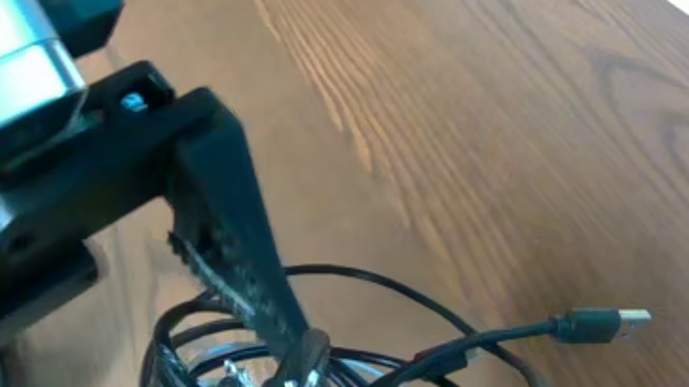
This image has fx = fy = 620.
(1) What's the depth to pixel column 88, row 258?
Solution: 187 millimetres
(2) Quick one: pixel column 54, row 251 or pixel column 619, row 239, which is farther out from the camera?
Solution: Pixel column 619, row 239
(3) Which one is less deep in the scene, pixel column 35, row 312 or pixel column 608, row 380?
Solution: Pixel column 35, row 312
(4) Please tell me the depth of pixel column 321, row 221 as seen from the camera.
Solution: 577 millimetres
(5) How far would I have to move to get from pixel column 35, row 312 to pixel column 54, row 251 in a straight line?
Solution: 24 millimetres
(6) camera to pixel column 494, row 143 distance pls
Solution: 600 millimetres
